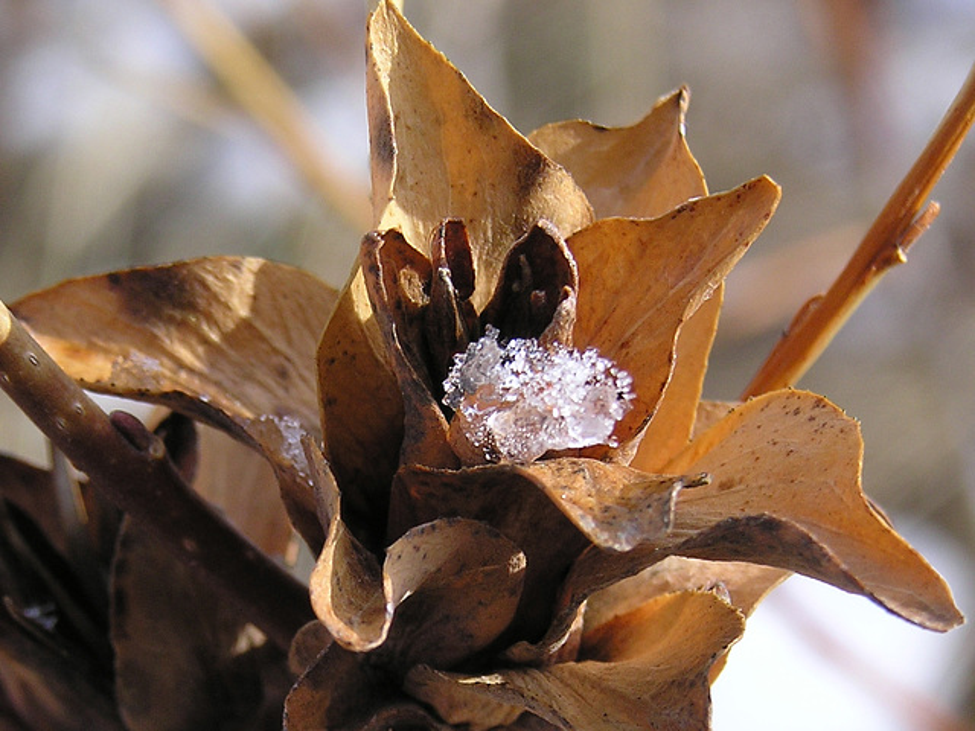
| the brown petal at [201, 349] width, estimated | 0.8 cm |
| 3D dist the brown petal at [201, 349] to the white ice crystal at [535, 396] | 1.8 cm |
| 3D dist the dark shadowed petal at [660, 282] to the dried sepal at [785, 510] | 1.3 cm |
| the white ice crystal z-depth | 6.6 cm |
